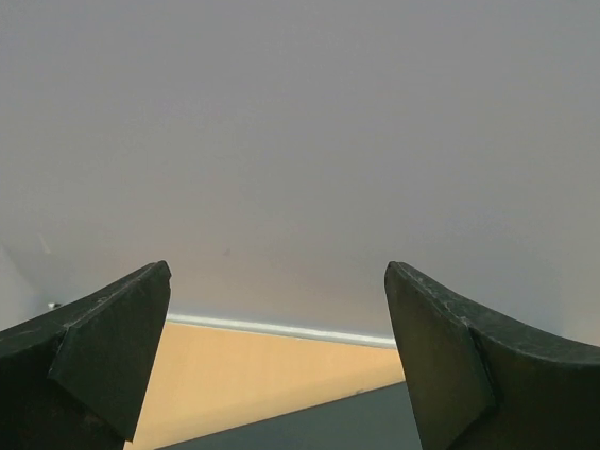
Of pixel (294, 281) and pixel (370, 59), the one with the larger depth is pixel (294, 281).
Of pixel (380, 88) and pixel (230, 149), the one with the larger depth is pixel (230, 149).
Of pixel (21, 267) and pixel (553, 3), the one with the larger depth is pixel (21, 267).
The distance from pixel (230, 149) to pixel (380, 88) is 10.5 centimeters.
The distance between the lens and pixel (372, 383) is 44.2 centimeters.
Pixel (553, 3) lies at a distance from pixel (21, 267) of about 48.3 centimeters.
